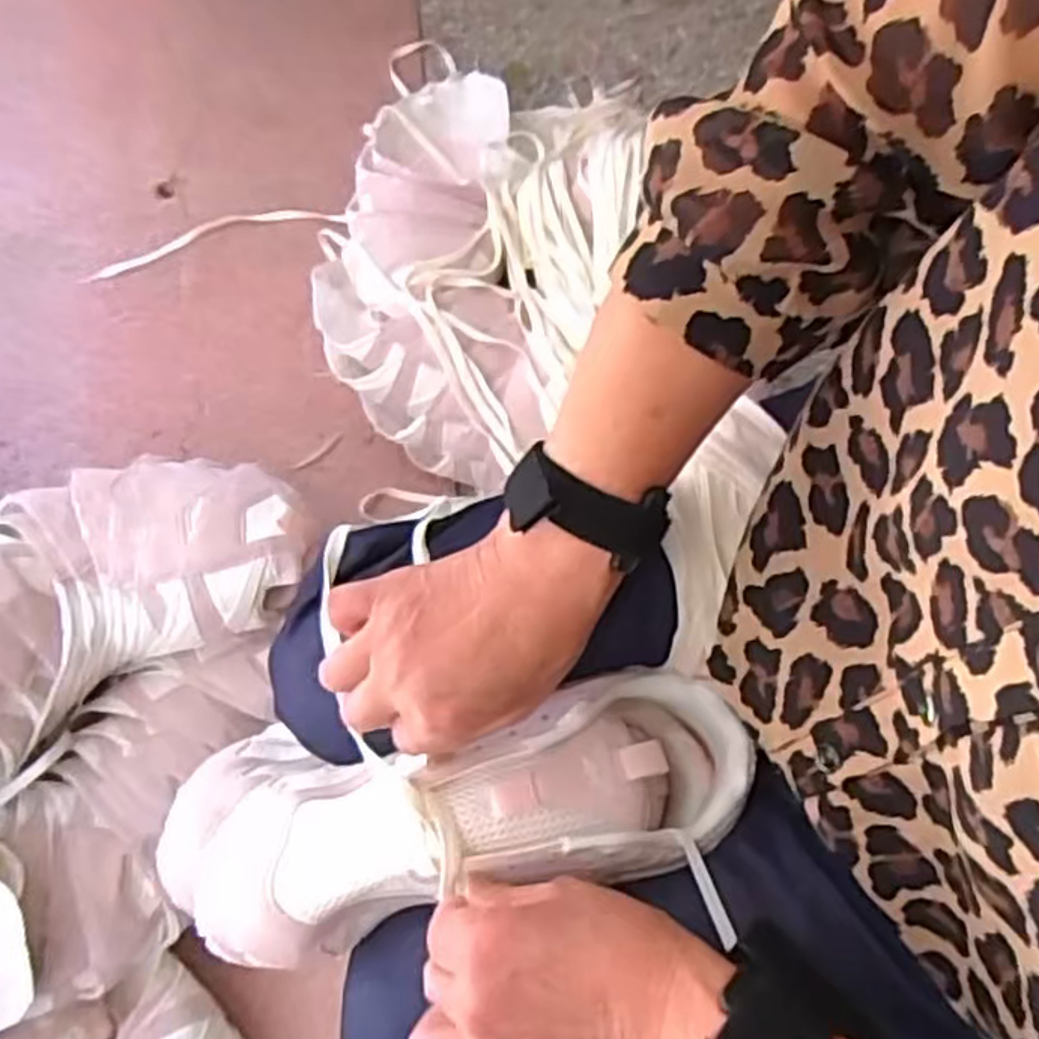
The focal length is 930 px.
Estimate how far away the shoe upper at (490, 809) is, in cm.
46.5
